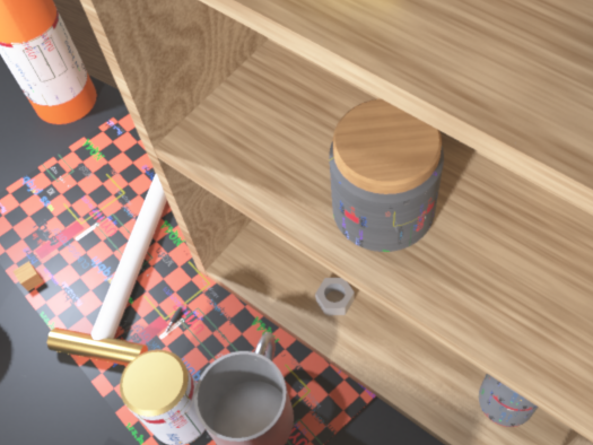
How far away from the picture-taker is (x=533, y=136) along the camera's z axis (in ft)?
1.078

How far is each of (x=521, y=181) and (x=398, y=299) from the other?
15.6 cm

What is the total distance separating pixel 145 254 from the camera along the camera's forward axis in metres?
0.888

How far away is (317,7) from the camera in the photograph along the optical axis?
38.2cm

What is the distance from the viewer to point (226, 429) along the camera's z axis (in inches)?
30.50

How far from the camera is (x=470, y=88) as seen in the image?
0.346 metres

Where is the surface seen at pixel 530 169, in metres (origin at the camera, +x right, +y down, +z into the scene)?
(0.110, -0.025, 0.329)

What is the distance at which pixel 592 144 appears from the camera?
324 millimetres

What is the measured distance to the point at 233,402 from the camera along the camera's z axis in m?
0.789

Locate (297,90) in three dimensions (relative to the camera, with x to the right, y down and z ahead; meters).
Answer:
(0.001, -0.124, 0.677)

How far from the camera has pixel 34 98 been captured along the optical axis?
0.985 metres

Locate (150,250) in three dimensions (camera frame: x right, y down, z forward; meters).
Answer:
(-0.182, 0.035, 0.904)

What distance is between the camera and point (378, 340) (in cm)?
80.1

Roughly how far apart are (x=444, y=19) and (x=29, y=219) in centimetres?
71.7
